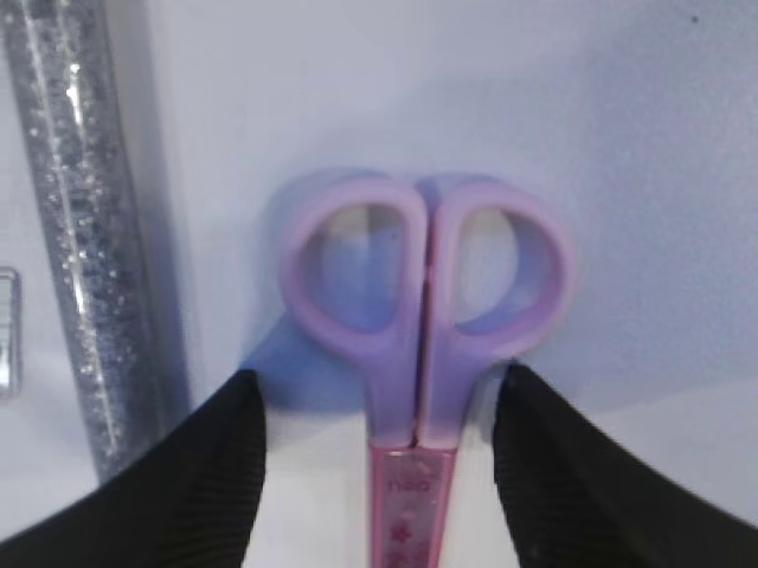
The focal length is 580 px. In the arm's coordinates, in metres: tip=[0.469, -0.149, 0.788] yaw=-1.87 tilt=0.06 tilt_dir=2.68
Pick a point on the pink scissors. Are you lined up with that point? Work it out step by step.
Pink scissors: pixel (422, 363)
Where the gripper would land: (375, 383)
Offset right in the image ≈ 0.009 m
Offset up in the image ≈ 0.009 m
Image right, in the arm's axes = (cos(yaw), sin(yaw)) = (cos(-1.87), sin(-1.87)) = (-0.295, -0.956)
Image up, in the arm's axes = (-sin(yaw), cos(yaw)) = (0.956, -0.295)
Move = offset right × image right + offset up × image up = 0.009 × (-0.295, -0.956) + 0.009 × (0.956, -0.295) = (0.006, -0.011) m
Target = tip + move = (0.469, -0.149) + (0.006, -0.011) = (0.475, -0.160) m
Distance to move = √(0.006² + (-0.011)²) = 0.013 m
Lined up (within 0.02 m)? 0.013 < 0.02, so yes
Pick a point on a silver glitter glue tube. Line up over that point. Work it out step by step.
Silver glitter glue tube: pixel (56, 38)
Where the gripper would land: (375, 383)
Offset right in the image ≈ -0.047 m
Offset up in the image ≈ 0.068 m
Image right, in the arm's axes = (cos(yaw), sin(yaw)) = (cos(-1.87), sin(-1.87)) = (-0.295, -0.956)
Image up, in the arm's axes = (-sin(yaw), cos(yaw)) = (0.956, -0.295)
Move = offset right × image right + offset up × image up = -0.047 × (-0.295, -0.956) + 0.068 × (0.956, -0.295) = (0.079, 0.025) m
Target = tip + move = (0.469, -0.149) + (0.079, 0.025) = (0.548, -0.124) m
Distance to move = √(0.079² + 0.025²) = 0.083 m
Lined up already (within 0.02 m)? 0.083 ≥ 0.02, so no
